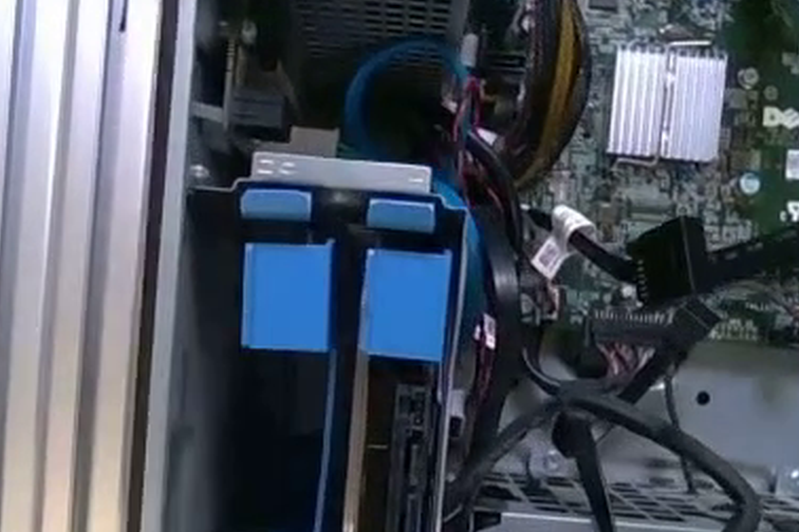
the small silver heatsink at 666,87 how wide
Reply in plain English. About 1.7 inches across.
